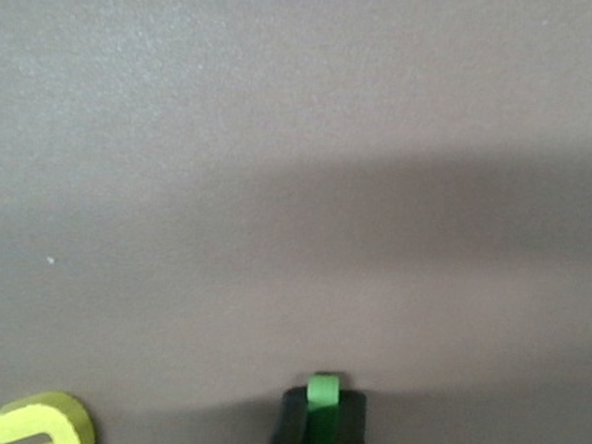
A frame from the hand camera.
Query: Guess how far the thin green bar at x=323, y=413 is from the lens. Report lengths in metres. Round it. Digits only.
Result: 0.15
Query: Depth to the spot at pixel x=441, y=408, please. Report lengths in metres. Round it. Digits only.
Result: 0.15
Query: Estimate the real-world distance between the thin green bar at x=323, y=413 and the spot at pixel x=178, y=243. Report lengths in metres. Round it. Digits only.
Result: 0.06
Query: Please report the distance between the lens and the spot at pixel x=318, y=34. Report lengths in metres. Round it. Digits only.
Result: 0.14
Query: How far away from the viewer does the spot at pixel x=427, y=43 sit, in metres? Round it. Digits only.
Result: 0.14
